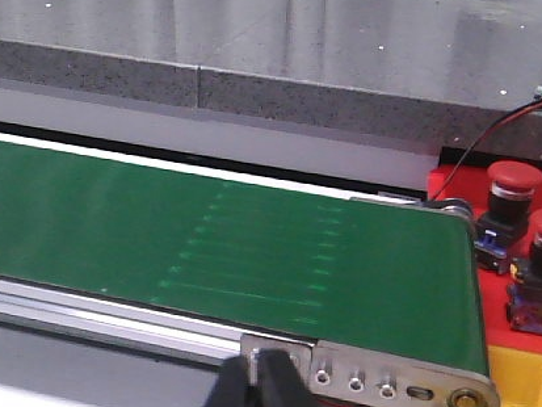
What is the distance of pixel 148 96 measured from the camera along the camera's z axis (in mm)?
588

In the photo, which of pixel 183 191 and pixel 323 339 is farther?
pixel 183 191

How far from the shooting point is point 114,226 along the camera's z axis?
14.33 inches

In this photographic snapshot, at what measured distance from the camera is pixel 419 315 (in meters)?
0.312

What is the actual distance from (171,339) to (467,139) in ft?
1.121

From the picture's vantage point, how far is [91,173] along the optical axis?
42.2 centimetres

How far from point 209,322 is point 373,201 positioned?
0.163 m

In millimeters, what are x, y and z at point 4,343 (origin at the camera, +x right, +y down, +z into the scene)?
(-155, 81, 371)

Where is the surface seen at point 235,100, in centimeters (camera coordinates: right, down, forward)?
(-3.1, -9.1, 57.3)

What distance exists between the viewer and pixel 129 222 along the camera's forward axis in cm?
36.9

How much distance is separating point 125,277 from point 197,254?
0.043 metres

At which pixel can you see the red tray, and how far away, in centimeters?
[469, 185], 56.9 centimeters

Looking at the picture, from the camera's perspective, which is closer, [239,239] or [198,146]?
[239,239]

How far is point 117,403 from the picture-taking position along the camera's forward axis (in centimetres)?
33.8

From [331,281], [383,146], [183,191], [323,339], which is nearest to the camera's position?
[323,339]

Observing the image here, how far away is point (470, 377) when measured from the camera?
0.275 meters

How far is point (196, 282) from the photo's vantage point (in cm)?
32.1
